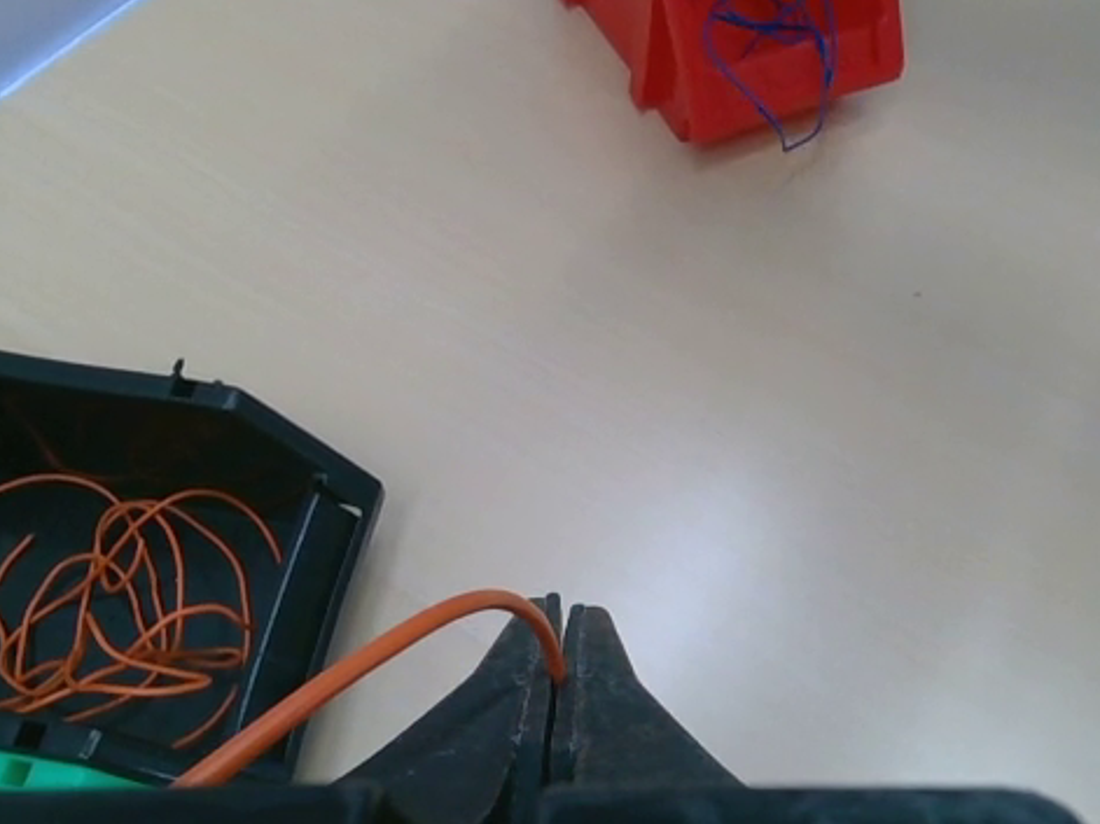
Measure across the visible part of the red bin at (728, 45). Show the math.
Physical span: about 14.4 cm
Edges: (613, 45), (902, 45)
Span in pixels = 902 - 613 = 289 px
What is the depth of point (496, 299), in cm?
40.6
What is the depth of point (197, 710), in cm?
31.4
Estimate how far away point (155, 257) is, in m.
0.407
